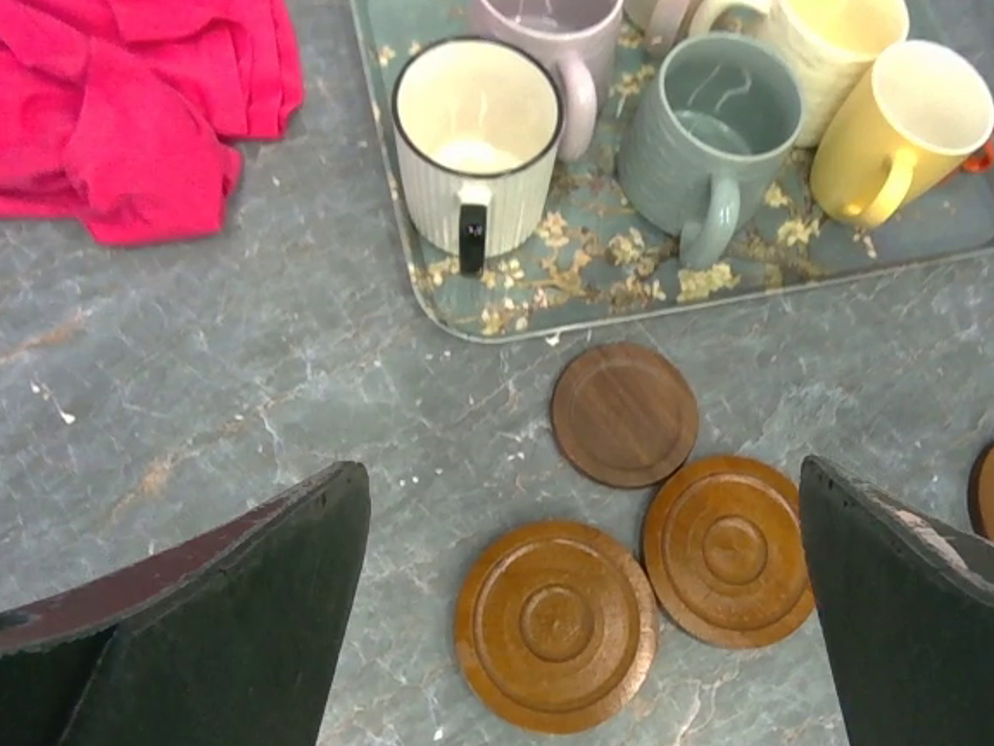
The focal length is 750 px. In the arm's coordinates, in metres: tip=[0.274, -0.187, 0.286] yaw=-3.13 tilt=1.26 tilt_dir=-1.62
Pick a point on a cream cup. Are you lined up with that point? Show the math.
Cream cup: at (477, 139)
Spot straight below the gripper: (495, 601)
Gap right in the picture ≈ -0.024 m
Gap up in the picture ≈ 0.254 m
Picture right, in the arm's axes = (cos(yaw), sin(yaw)) = (cos(-3.13), sin(-3.13)) = (-1.000, -0.012)
Picture up, in the arm's axes = (-sin(yaw), cos(yaw)) = (0.012, -1.000)
Move = gap right × picture right + gap up × picture up = -0.024 × (-1.000, -0.012) + 0.254 × (0.012, -1.000) = (0.027, -0.254) m
Target = tip + move = (0.274, -0.187) + (0.027, -0.254) = (0.301, -0.441) m
Distance to move = √(0.027² + (-0.254)²) = 0.255 m
Lined up (within 0.02 m)? 0.255 ≥ 0.02, so no
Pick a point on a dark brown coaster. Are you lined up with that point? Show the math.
Dark brown coaster: at (623, 415)
Spot straight below the gripper: (495, 601)
Gap right in the picture ≈ 0.072 m
Gap up in the picture ≈ 0.108 m
Picture right, in the arm's axes = (cos(yaw), sin(yaw)) = (cos(-3.13), sin(-3.13)) = (-1.000, -0.012)
Picture up, in the arm's axes = (-sin(yaw), cos(yaw)) = (0.012, -1.000)
Move = gap right × picture right + gap up × picture up = 0.072 × (-1.000, -0.012) + 0.108 × (0.012, -1.000) = (-0.071, -0.109) m
Target = tip + move = (0.274, -0.187) + (-0.071, -0.109) = (0.203, -0.296) m
Distance to move = √((-0.071)² + (-0.109)²) = 0.130 m
Lined up (within 0.02 m)? 0.130 ≥ 0.02, so no
